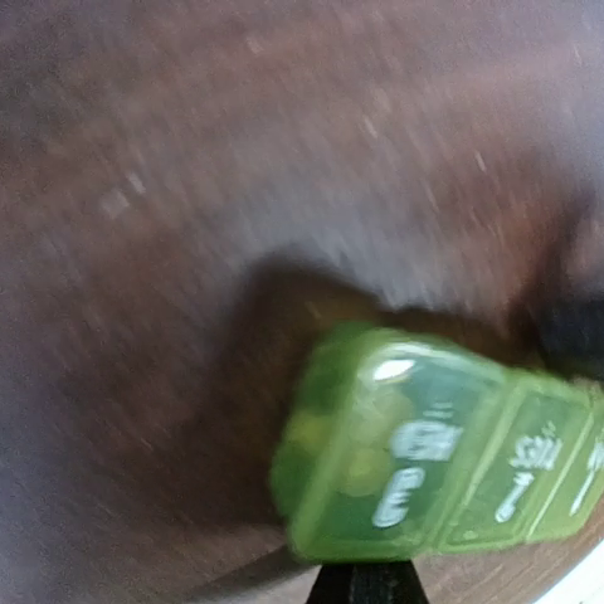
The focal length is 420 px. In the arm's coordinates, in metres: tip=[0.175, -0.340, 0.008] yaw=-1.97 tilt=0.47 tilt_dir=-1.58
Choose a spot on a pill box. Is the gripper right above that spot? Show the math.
Pill box: pixel (452, 459)
Going straight down, the gripper lands at: (364, 528)
Offset right in the picture ≈ 0.005 m
Offset up in the picture ≈ 0.036 m
Picture right, in the arm's axes = (cos(yaw), sin(yaw)) = (cos(-1.97), sin(-1.97)) = (-0.389, -0.921)
Picture up, in the arm's axes = (-sin(yaw), cos(yaw)) = (0.921, -0.389)
Move = offset right * picture right + offset up * picture up = 0.005 * (-0.389, -0.921) + 0.036 * (0.921, -0.389) = (0.031, -0.019) m
Target = tip + move = (0.175, -0.340) + (0.031, -0.019) = (0.206, -0.359) m
Length of the move = sqrt(0.031^2 + (-0.019)^2) = 0.036 m
Lined up (within 0.02 m)? 0.036 >= 0.02, so no
